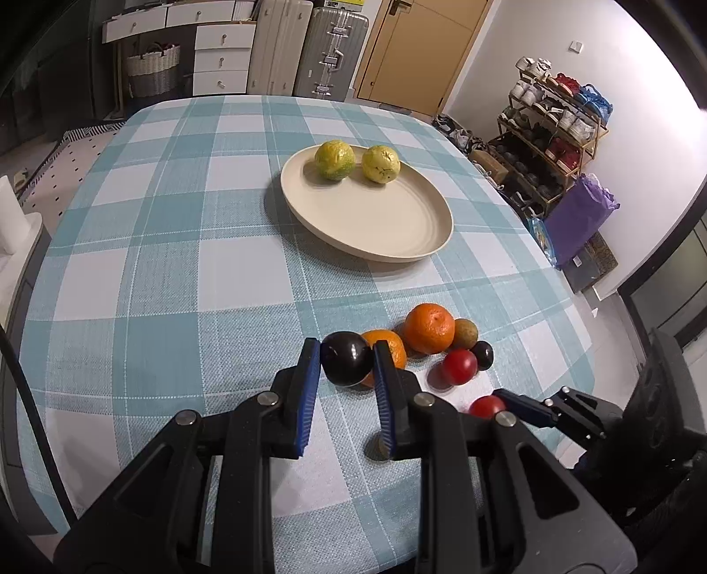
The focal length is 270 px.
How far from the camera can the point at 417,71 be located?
71.94 inches

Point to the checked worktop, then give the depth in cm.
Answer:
(176,247), 20.7 cm

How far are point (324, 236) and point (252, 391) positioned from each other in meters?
0.14

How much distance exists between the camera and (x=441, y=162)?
458 millimetres

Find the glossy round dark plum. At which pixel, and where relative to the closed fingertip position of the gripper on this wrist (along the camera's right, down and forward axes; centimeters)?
(346, 359), offset (0.0, 0.2, -1.3)

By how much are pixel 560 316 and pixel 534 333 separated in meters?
0.09

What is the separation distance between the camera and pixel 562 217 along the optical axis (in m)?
1.15

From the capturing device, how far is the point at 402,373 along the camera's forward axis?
0.10 m

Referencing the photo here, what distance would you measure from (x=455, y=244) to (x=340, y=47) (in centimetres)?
158.9

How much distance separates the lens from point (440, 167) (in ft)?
1.45

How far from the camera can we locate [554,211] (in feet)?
3.98

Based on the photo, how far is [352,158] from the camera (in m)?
0.29

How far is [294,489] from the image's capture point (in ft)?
0.42

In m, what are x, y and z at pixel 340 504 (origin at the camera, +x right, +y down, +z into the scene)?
(-0.004, 0.146, 0.129)

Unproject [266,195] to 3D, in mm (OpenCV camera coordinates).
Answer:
(-86, -87, 276)

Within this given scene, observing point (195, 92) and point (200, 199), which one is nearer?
point (200, 199)

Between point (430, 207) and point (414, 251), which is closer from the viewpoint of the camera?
point (414, 251)

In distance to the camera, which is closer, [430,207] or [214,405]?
[214,405]

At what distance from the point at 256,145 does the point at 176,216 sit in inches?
6.61
